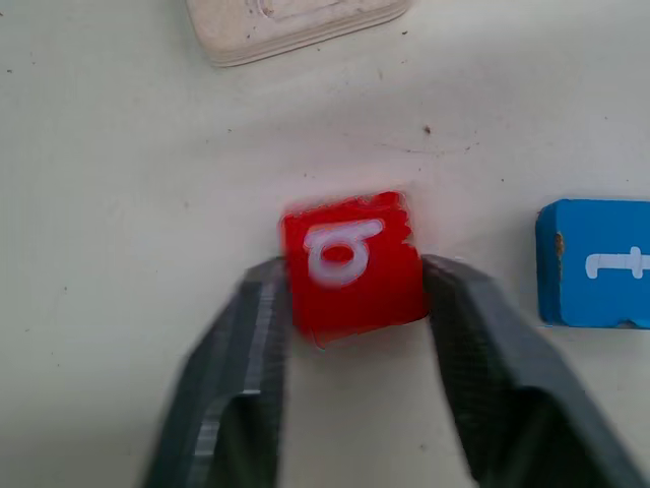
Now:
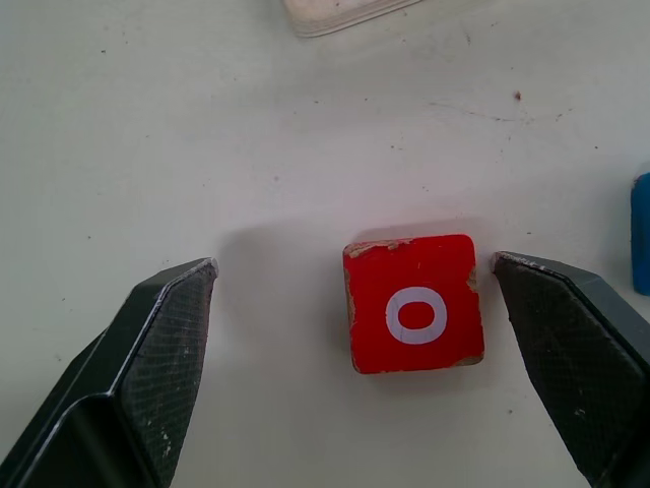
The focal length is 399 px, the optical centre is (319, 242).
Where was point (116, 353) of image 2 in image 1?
on the gripper
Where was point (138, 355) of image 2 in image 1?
on the gripper
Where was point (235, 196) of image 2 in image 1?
[144, 225]
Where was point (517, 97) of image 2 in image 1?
[427, 130]
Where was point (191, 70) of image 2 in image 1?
[104, 96]
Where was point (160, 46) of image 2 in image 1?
[74, 71]
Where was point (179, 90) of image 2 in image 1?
[91, 116]
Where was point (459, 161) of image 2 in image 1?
[372, 191]
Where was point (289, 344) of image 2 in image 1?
hidden
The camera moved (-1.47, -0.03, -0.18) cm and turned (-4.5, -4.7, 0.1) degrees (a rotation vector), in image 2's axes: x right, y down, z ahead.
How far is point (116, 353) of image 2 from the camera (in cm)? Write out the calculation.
In image 1: it moves with the camera, so can't triangulate
Depth: about 6.2 cm
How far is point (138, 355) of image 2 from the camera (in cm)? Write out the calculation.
In image 1: it moves with the camera, so can't triangulate
Depth: about 6.2 cm
